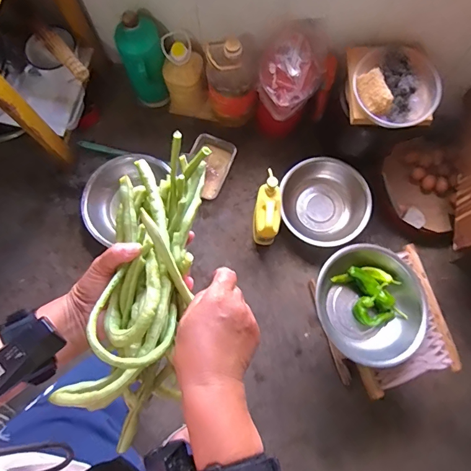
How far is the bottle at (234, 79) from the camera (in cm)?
118.7
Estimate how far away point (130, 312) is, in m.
0.363
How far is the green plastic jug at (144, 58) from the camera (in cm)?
119.8
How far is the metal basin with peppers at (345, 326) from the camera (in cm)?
99.1
